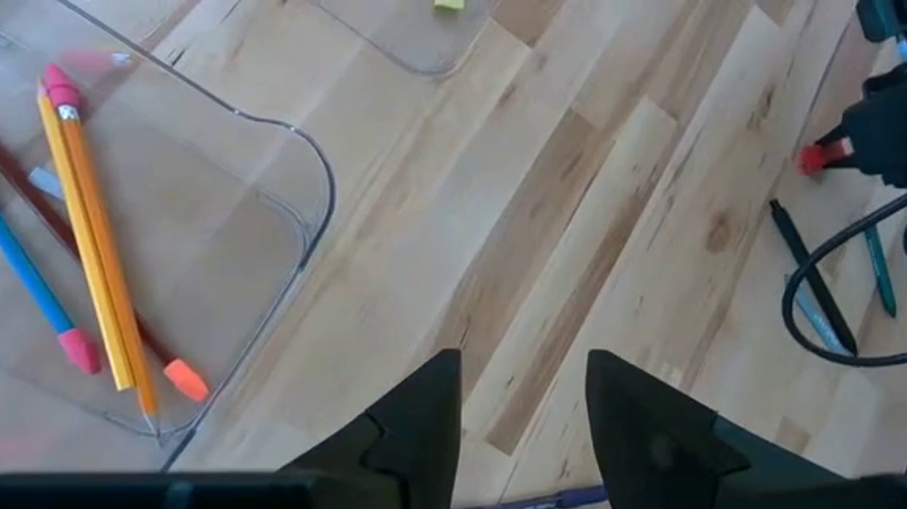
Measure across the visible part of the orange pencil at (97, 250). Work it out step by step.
Actual size ≈ 17.3 cm
Edge pixels: (51, 65), (130, 378)
Apparent size = √((130 − 51)² + (378 − 65)²) = 323 px
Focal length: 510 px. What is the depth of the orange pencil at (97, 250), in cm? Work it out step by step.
Depth = focal length × actual size ÷ apparent size = 510 × 17.3 ÷ 323 = 27.3 cm
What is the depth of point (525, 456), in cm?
33.1
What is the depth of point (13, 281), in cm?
26.1
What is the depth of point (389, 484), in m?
0.054
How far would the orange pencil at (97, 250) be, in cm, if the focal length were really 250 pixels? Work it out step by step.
Depth = focal length × actual size ÷ apparent size = 250 × 17.3 ÷ 323 = 13.4 cm
